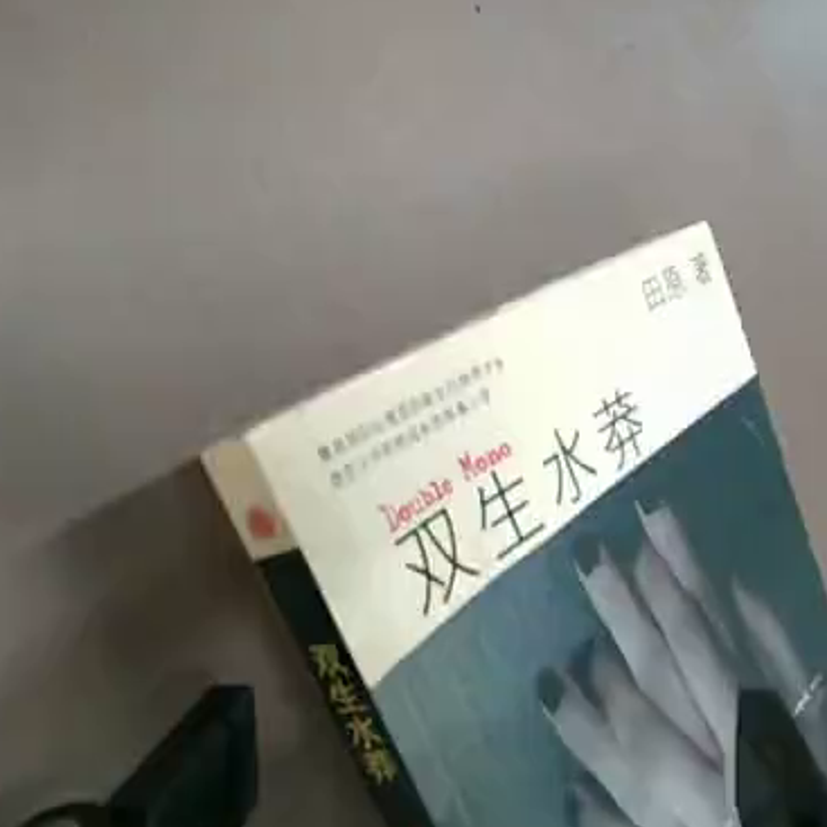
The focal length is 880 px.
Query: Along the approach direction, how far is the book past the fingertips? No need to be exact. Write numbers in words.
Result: Four centimetres.
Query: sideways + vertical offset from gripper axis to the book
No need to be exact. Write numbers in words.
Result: Right zero centimetres / up two centimetres.
